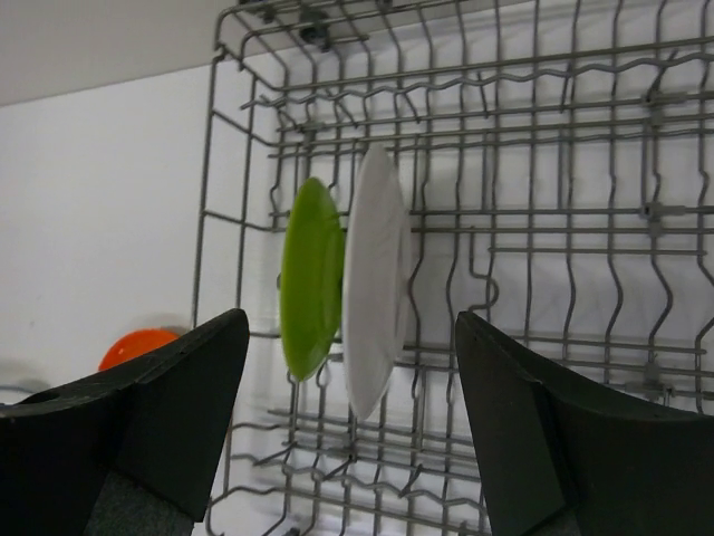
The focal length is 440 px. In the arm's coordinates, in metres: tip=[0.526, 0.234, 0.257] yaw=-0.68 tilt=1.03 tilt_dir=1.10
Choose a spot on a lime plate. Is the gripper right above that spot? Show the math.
Lime plate: at (314, 250)
Where the gripper would land: (454, 321)
Offset right in the picture ~ -0.070 m
Offset up in the picture ~ 0.045 m
Picture right, in the arm's axes = (cos(yaw), sin(yaw)) = (cos(-0.68), sin(-0.68)) = (0.778, -0.629)
Picture up, in the arm's axes = (-sin(yaw), cos(yaw)) = (0.629, 0.778)
Move = offset right * picture right + offset up * picture up = -0.070 * (0.778, -0.629) + 0.045 * (0.629, 0.778) = (-0.026, 0.079) m
Target = tip + move = (0.526, 0.234) + (-0.026, 0.079) = (0.500, 0.313) m
Length of the move = sqrt((-0.026)**2 + 0.079**2) = 0.083 m
Lined up (within 0.02 m)? 0.083 >= 0.02, so no
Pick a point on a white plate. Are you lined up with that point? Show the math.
White plate: at (377, 251)
Where the gripper would land: (454, 321)
Offset right in the picture ~ -0.019 m
Offset up in the picture ~ 0.038 m
Picture right, in the arm's axes = (cos(yaw), sin(yaw)) = (cos(-0.68), sin(-0.68)) = (0.778, -0.629)
Picture up, in the arm's axes = (-sin(yaw), cos(yaw)) = (0.629, 0.778)
Move = offset right * picture right + offset up * picture up = -0.019 * (0.778, -0.629) + 0.038 * (0.629, 0.778) = (0.009, 0.042) m
Target = tip + move = (0.526, 0.234) + (0.009, 0.042) = (0.535, 0.276) m
Length of the move = sqrt(0.009**2 + 0.042**2) = 0.043 m
Lined up (within 0.02 m)? 0.043 >= 0.02, so no
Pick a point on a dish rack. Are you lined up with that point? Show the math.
Dish rack: at (543, 127)
Where the gripper would land: (454, 321)
Offset right in the picture ~ 0.077 m
Offset up in the picture ~ 0.155 m
Picture right, in the arm's axes = (cos(yaw), sin(yaw)) = (cos(-0.68), sin(-0.68)) = (0.778, -0.629)
Picture up, in the arm's axes = (-sin(yaw), cos(yaw)) = (0.629, 0.778)
Move = offset right * picture right + offset up * picture up = 0.077 * (0.778, -0.629) + 0.155 * (0.629, 0.778) = (0.157, 0.072) m
Target = tip + move = (0.526, 0.234) + (0.157, 0.072) = (0.683, 0.306) m
Length of the move = sqrt(0.157**2 + 0.072**2) = 0.173 m
Lined up (within 0.02 m)? 0.173 >= 0.02, so no
